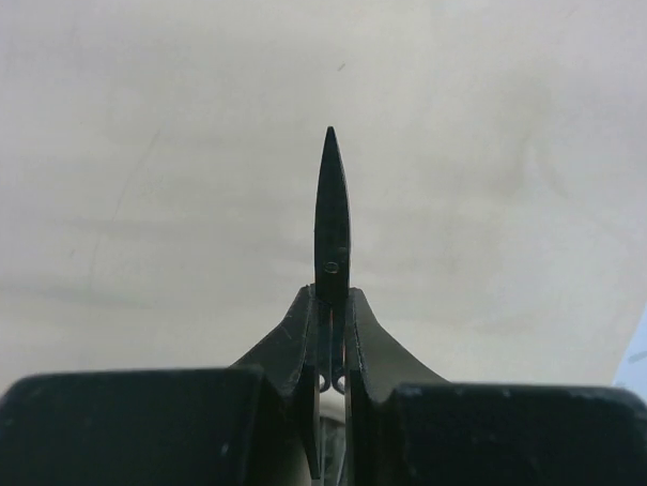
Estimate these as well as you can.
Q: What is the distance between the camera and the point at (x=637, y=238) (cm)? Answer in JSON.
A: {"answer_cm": 25}
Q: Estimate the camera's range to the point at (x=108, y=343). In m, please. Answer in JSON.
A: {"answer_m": 0.28}
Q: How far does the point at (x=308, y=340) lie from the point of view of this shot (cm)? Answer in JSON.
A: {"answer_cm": 9}
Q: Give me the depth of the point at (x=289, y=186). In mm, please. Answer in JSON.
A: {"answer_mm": 240}
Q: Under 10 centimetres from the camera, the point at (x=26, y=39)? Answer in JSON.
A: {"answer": false}
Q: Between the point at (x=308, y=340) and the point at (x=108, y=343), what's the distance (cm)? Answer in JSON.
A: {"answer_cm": 24}
